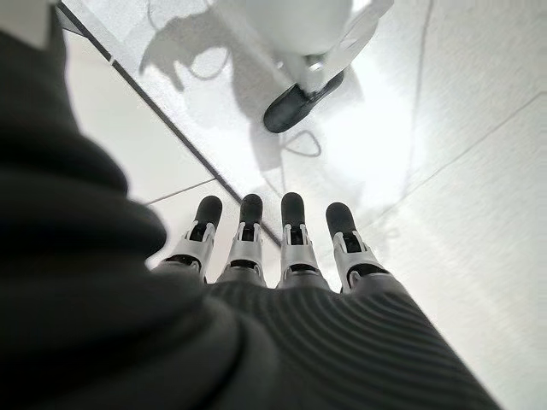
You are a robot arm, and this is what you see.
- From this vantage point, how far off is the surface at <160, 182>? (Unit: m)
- 0.391 meters
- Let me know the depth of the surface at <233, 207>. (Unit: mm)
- 520 millimeters
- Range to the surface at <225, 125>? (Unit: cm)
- 59.7 centimeters
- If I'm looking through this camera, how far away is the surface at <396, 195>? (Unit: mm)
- 549 millimeters
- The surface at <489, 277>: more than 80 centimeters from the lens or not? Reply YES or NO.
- NO
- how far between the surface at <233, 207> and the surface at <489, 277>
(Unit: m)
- 0.568 meters
